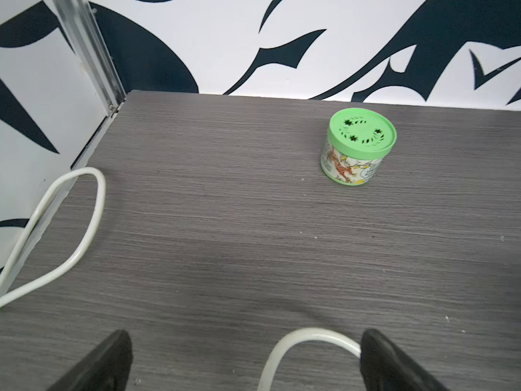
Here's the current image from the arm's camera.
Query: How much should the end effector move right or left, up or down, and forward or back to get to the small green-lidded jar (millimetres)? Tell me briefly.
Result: I'd say 122 mm to the right, 39 mm up and 185 mm forward.
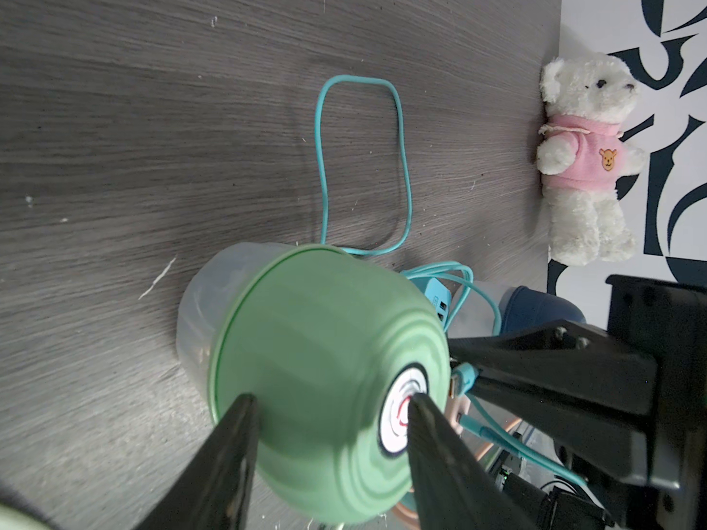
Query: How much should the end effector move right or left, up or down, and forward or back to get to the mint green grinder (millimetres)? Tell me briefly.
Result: I'd say 0 mm to the left, 25 mm up and 3 mm forward.
